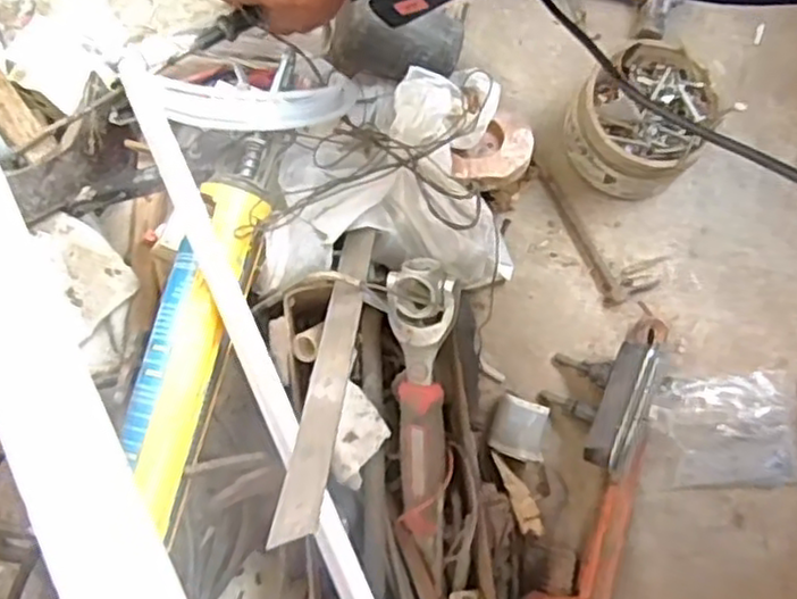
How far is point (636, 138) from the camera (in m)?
0.581
